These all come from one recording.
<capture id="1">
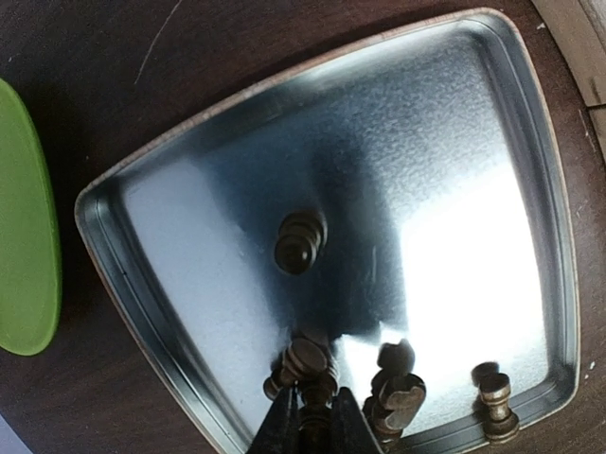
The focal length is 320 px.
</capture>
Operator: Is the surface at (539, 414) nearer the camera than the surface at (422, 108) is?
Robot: Nope
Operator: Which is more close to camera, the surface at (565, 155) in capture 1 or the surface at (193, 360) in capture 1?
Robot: The surface at (565, 155) in capture 1
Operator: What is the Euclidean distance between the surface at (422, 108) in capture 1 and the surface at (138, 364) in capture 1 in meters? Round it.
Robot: Approximately 0.16 m
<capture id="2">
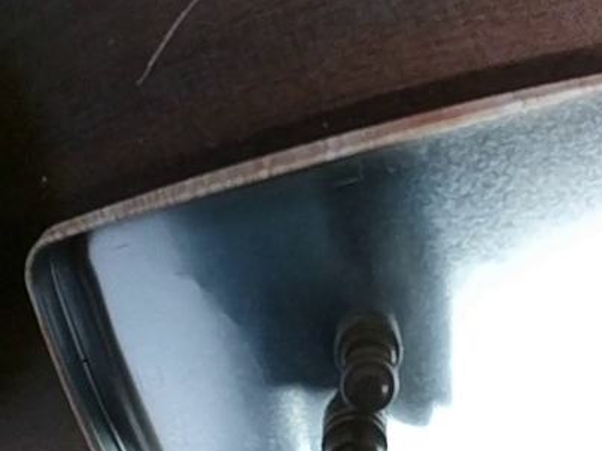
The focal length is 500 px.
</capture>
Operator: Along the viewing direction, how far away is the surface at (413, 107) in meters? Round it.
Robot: Approximately 0.11 m
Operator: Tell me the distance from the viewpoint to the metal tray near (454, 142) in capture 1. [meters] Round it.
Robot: Approximately 0.09 m
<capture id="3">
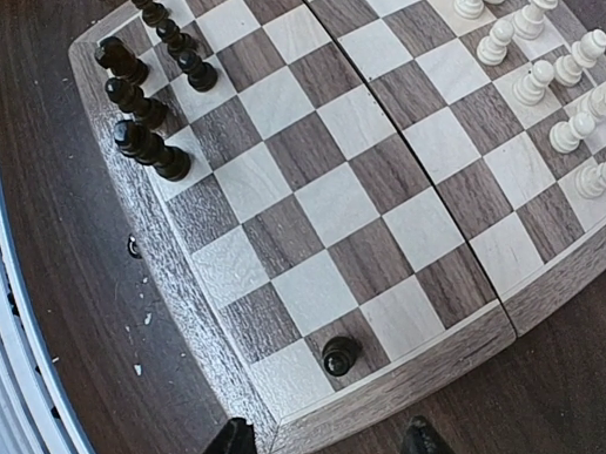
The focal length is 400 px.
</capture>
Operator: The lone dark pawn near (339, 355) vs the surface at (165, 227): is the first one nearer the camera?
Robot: Yep
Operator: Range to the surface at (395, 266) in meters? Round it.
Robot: Approximately 0.18 m
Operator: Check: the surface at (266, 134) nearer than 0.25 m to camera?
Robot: Yep
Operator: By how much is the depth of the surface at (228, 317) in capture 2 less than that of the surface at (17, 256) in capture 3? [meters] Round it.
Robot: 0.11 m
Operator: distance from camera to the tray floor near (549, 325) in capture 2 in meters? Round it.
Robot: Approximately 0.11 m
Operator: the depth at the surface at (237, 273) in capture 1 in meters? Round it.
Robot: Approximately 0.11 m
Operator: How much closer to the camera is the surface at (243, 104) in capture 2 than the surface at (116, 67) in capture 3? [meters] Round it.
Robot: 0.07 m
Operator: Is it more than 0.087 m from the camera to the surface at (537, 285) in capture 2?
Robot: Yep
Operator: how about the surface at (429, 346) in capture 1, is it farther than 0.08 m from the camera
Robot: Yep
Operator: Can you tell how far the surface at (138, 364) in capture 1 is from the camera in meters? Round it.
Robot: Approximately 0.13 m
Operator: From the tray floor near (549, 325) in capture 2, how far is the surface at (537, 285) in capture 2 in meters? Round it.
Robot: Approximately 0.01 m
